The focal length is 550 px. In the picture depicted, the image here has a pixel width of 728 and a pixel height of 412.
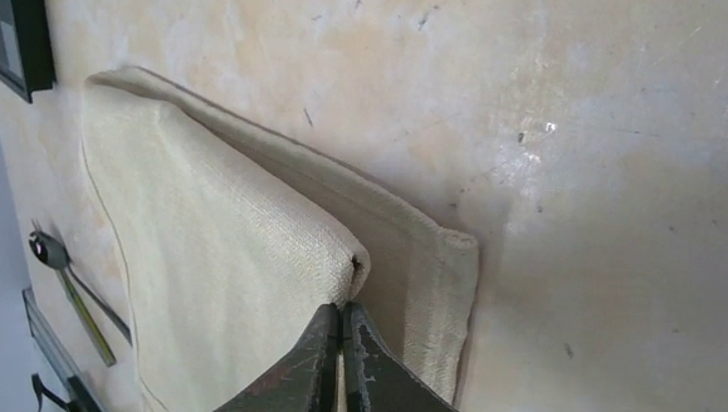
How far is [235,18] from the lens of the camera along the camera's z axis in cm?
21.3

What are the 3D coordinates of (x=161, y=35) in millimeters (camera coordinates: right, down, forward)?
(-97, -81, 263)

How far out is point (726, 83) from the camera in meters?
0.100

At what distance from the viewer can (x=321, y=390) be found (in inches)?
3.46

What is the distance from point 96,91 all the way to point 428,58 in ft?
0.755

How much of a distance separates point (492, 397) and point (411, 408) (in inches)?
3.41

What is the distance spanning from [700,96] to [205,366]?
27.6 cm

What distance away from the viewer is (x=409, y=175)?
0.162 metres

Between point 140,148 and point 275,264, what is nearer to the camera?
point 275,264

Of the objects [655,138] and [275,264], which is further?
[275,264]

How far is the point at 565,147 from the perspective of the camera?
125 mm

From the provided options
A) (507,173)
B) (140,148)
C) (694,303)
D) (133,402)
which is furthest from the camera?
(133,402)

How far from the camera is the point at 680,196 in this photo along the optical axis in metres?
0.109

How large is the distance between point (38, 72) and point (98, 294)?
0.184 meters

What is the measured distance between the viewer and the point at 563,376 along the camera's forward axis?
136mm

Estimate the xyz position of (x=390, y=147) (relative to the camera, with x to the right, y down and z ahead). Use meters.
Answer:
(0.008, -0.017, 0.166)

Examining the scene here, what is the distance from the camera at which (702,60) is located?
0.102 metres

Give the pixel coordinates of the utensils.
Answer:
(76, 292)
